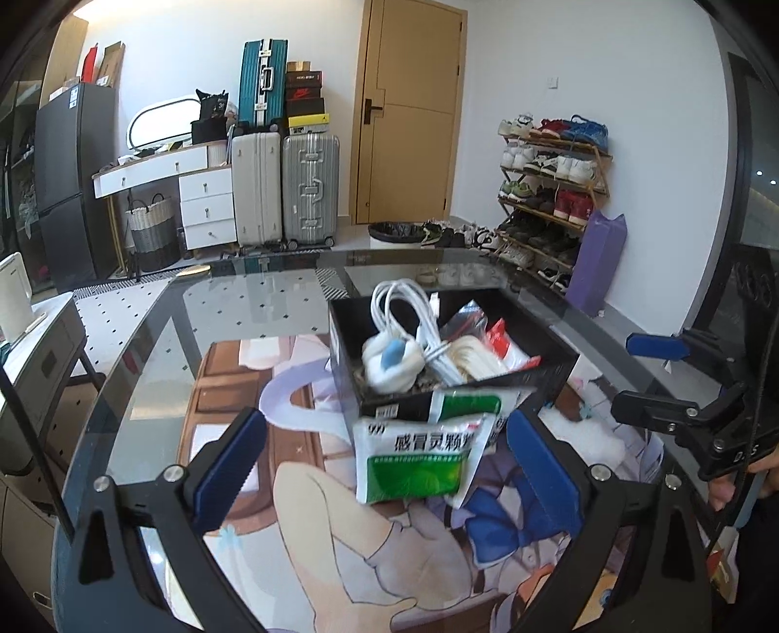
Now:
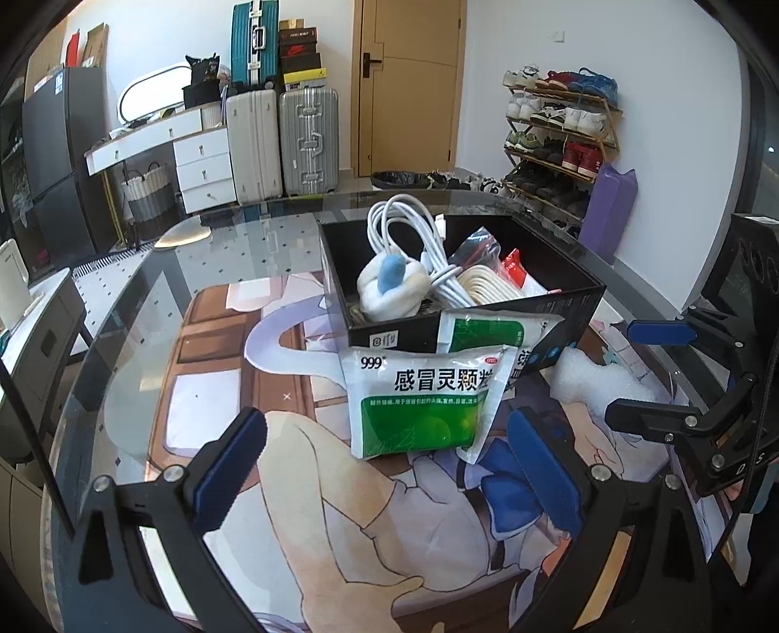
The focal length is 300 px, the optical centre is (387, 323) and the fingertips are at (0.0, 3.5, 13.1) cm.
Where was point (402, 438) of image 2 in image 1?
[399, 488]
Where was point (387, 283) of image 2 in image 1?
[389, 362]
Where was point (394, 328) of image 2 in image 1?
[395, 403]
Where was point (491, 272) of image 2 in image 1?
[478, 343]
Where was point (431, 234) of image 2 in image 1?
[426, 312]
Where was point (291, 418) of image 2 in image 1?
[304, 468]
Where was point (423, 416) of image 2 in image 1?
[417, 470]
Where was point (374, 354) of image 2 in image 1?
[379, 423]
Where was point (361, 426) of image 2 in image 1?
[366, 478]
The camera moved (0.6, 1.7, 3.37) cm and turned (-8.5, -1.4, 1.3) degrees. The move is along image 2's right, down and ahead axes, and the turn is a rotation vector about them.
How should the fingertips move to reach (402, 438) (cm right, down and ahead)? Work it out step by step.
In image 1: (399, 488)
Lens distortion: too large to triangulate
Depth ≈ 13.6 cm
Right of the camera ≈ 0.7 cm
Down from the camera ≈ 5.5 cm
From the fingertips = (right, down, depth) − fingertips = (0.7, 5.5, 13.6) − (0.0, 3.5, 13.1) = (0.7, 2.0, 0.5) cm
Between the fingers? no
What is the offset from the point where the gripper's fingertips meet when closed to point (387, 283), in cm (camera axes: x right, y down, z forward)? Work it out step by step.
In image 1: (389, 362)
Lens distortion: small
With the camera's turn undone = (389, 362) rotated by (8.5, 1.4, -1.3) degrees = (397, 317)
Parallax in y = 317 − 283 = 34 px
Pixels from centre = 317 − 323 = -6 px
Depth = (focal length × move down − pixels from centre × move ahead) ÷ parallax = (300 × 1.7 − (-6) × 3.37) ÷ 34 = (510 − (-20.22)) ÷ 34 = 530.22 ÷ 34 = 15.6 cm
Right of the camera = (x − centre x) × depth ÷ focal length = (387 − 387) × 15.6 ÷ 300 = 0.0 cm
Down from the camera = (y − centre y) × depth ÷ focal length = (283 − 323) × 15.6 ÷ 300 = -2.1 cm
From the fingertips = (right, down, depth) − fingertips = (0.0, -2.1, 15.6) − (0.0, 3.5, 13.1) = (0.0, -5.6, 2.5) cm
Between the fingers? no
